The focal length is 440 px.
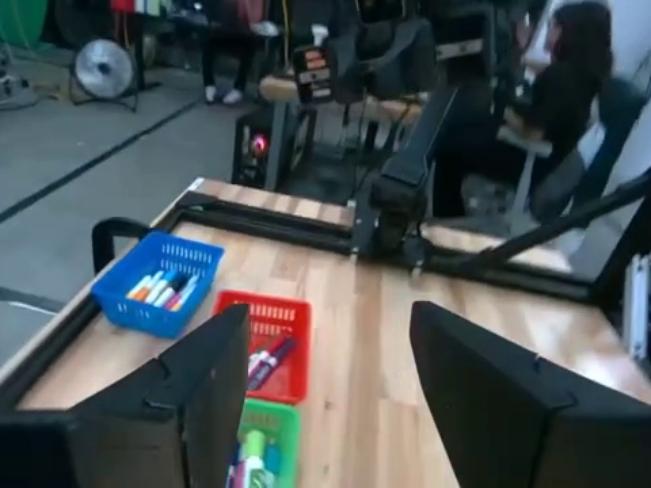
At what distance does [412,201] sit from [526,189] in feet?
5.94

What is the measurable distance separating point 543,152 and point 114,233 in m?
2.02

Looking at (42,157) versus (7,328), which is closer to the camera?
(7,328)

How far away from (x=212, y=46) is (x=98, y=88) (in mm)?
1143

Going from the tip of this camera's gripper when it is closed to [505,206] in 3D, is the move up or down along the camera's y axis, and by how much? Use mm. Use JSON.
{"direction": "up", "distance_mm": 213}

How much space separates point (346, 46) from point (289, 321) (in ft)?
1.04

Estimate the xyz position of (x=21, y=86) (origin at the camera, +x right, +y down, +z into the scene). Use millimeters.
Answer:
(-2916, -1515, 3985)

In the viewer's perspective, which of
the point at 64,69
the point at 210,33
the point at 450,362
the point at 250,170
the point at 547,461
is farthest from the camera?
the point at 64,69

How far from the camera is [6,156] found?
282.8 centimetres

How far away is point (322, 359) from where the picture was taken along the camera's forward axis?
543 millimetres

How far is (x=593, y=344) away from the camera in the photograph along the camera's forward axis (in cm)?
67.0

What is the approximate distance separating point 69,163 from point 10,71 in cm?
221.2

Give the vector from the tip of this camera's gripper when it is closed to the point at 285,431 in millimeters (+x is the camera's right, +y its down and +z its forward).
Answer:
(-39, 151, 287)

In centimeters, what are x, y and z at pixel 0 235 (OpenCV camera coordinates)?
(-163.6, -4.5, 208.3)

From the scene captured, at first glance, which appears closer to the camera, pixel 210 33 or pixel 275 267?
pixel 275 267

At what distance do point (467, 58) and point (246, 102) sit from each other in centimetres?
452.6

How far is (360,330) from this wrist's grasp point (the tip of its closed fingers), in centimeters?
50.7

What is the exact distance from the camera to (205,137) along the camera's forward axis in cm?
372.8

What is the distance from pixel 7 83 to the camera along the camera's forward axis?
3.85m

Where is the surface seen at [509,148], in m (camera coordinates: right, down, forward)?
(0.872, -0.456, 2.160)

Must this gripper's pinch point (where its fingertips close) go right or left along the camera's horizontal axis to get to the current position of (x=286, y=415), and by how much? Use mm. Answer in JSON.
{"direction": "left", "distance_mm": 38}

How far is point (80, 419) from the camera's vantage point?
0.03 meters

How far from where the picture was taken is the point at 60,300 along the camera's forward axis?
1.77m

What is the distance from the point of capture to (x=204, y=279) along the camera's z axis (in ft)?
1.85

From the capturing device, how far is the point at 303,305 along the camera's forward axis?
53.6 cm

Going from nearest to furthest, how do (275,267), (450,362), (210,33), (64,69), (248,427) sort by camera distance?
(450,362) → (248,427) → (275,267) → (210,33) → (64,69)

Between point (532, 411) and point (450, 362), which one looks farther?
point (450, 362)
